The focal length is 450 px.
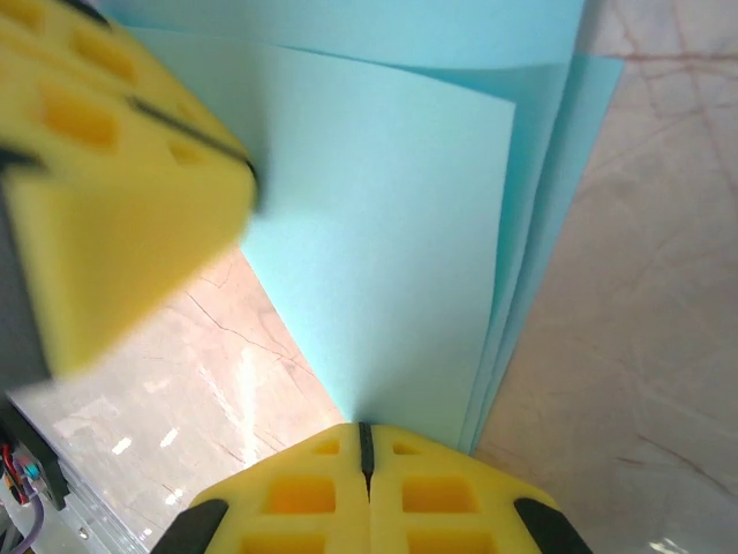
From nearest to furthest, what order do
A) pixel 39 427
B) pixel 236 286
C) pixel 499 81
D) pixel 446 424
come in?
pixel 499 81, pixel 446 424, pixel 236 286, pixel 39 427

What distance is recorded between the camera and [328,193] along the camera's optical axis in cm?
7.3

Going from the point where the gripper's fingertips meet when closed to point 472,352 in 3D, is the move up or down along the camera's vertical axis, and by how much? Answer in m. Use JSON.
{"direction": "up", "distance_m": 0.024}

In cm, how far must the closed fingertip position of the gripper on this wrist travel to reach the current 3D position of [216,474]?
8.4

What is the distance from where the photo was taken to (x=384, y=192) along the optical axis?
0.066 m

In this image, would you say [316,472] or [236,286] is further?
[236,286]

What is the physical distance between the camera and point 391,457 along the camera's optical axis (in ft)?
0.247

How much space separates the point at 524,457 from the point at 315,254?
0.048 metres

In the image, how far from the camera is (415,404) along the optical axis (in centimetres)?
8.0

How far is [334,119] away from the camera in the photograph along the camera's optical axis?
0.066 m

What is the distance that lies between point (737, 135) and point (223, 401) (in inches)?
4.84

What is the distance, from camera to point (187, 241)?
0.069 metres

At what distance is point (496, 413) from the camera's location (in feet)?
0.235

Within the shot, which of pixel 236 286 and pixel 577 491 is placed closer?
pixel 577 491

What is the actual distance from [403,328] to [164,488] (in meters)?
0.174

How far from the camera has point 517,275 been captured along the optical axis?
60 mm

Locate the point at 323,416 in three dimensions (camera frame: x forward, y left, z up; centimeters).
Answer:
(10.1, 0.9, -3.0)

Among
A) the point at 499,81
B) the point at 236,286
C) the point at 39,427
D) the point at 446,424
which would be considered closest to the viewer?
the point at 499,81

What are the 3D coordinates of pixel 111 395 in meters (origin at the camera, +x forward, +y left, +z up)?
(0.188, 0.105, -0.049)

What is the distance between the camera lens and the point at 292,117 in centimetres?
7.1

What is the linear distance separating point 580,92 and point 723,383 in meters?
0.036

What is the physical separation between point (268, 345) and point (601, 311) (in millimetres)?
70

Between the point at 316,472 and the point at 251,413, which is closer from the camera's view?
the point at 316,472

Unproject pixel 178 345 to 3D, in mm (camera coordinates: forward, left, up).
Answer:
(130, 54, -19)

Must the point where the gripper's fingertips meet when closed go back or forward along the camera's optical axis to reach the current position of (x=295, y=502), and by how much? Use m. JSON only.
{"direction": "back", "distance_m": 0.021}

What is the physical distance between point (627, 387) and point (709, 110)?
0.033 meters

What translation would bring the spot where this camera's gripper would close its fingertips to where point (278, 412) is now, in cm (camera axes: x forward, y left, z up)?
(1.9, 2.3, 0.2)
